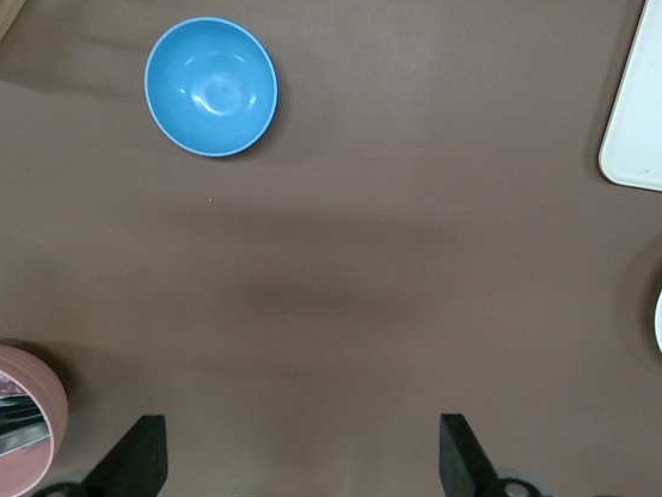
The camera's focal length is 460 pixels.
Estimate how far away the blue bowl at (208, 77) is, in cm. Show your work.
True size ≈ 13.4 cm
Edge pixels: (210, 18), (210, 155)
Apparent size = 155 - 18 = 137 px
Depth = focal length * true size / apparent size = 460 * 13.4 / 137 = 45.0 cm
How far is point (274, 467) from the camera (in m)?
0.648
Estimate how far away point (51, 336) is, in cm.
59.2
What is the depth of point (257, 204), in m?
0.547
